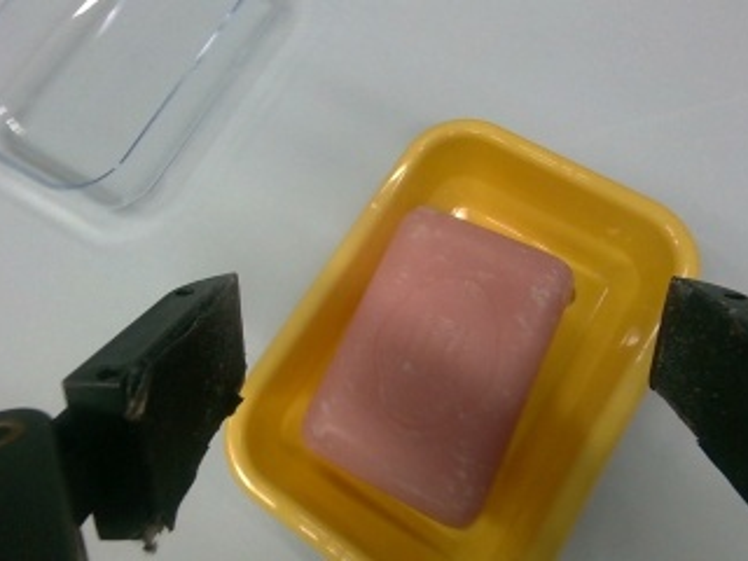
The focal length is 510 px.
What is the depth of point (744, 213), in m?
0.179
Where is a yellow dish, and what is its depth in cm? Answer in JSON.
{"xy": [471, 171], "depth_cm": 16.9}
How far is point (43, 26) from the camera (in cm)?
23.9
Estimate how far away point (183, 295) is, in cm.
8.8
